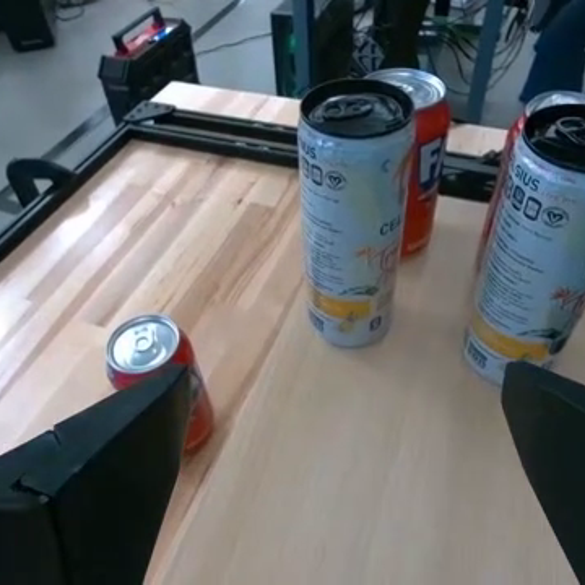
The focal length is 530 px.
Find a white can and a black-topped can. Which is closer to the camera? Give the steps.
White can: pixel (584, 161), depth ≈ 21.2 cm
Black-topped can: pixel (356, 130), depth ≈ 23.5 cm
Depths: 21.2 < 23.5
Closer: white can
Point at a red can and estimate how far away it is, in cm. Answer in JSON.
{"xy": [150, 343], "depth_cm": 38.7}
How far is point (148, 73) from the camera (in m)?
2.129
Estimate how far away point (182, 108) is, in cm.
85.7
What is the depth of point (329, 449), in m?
0.298
